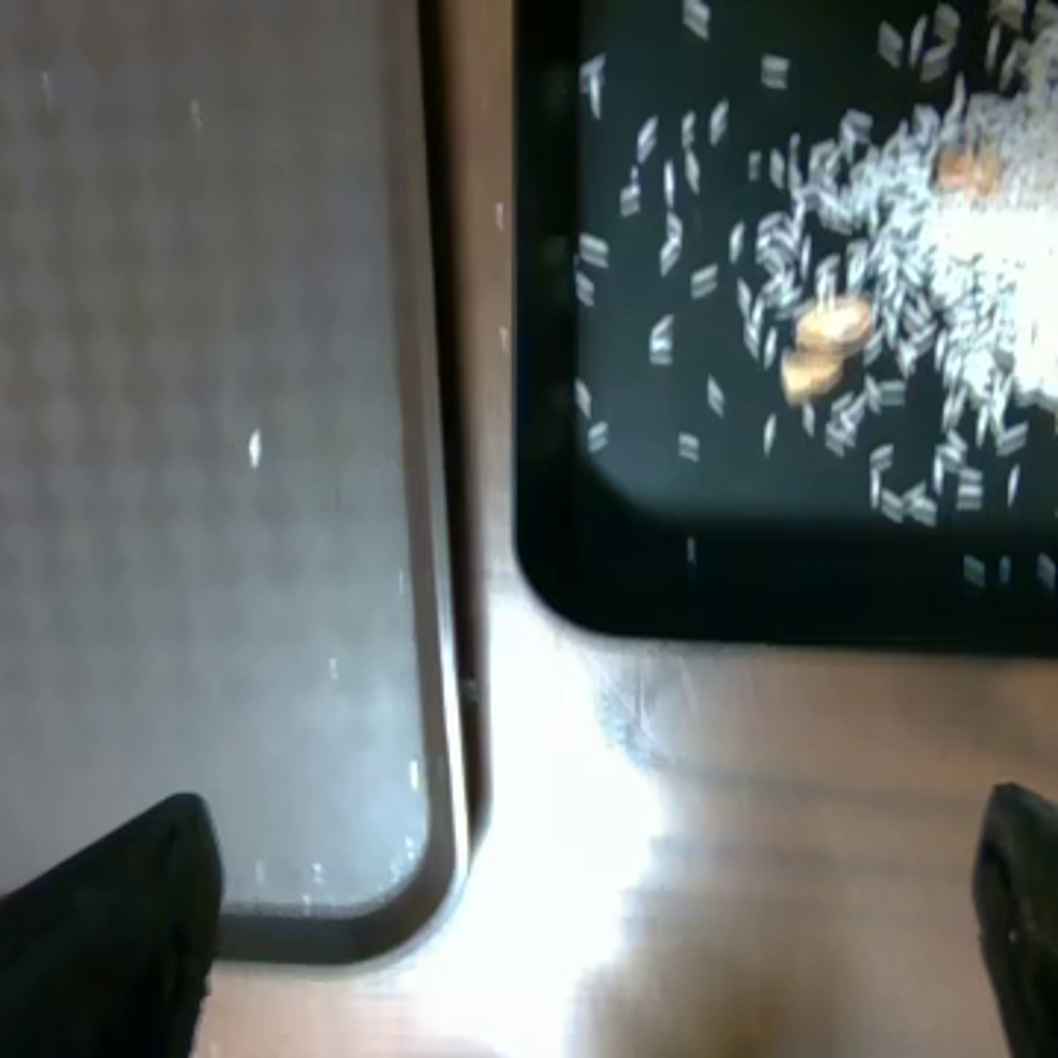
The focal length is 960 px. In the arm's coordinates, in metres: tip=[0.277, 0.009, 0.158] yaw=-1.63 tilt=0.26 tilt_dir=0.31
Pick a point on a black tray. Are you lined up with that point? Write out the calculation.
Black tray: pixel (736, 545)
Going straight down, the gripper lands at: (641, 542)
Error right in the image ≈ 0.025 m
Error up in the image ≈ -0.001 m
Image right, in the arm's axes = (cos(yaw), sin(yaw)) = (cos(-1.63), sin(-1.63)) = (-0.059, -0.998)
Image up, in the arm's axes = (-sin(yaw), cos(yaw)) = (0.998, -0.059)
Move = error right * image right + error up * image up = 0.025 * (-0.059, -0.998) + (-0.001) * (0.998, -0.059) = (-0.002, -0.025) m
New position = tip + move = (0.277, 0.009) + (-0.002, -0.025) = (0.275, -0.016) m
Distance to move = sqrt((-0.002)^2 + (-0.025)^2) = 0.025 m
Lined up (within 0.02 m)? 0.025 >= 0.02, so no
